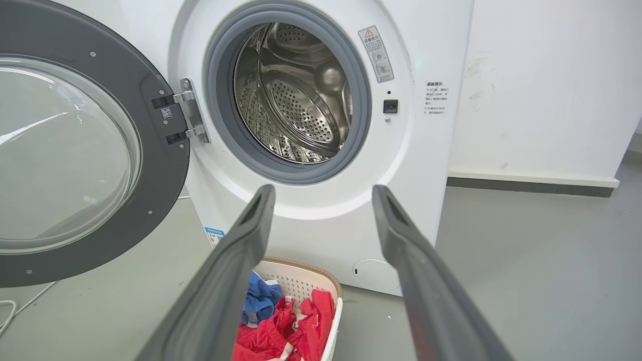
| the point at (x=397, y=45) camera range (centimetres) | 35.6 |
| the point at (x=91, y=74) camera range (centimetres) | 39.1 |
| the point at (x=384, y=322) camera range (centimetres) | 57.5 |
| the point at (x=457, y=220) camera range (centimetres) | 85.4 |
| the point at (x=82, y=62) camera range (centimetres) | 37.9 |
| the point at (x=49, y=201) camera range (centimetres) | 40.2 |
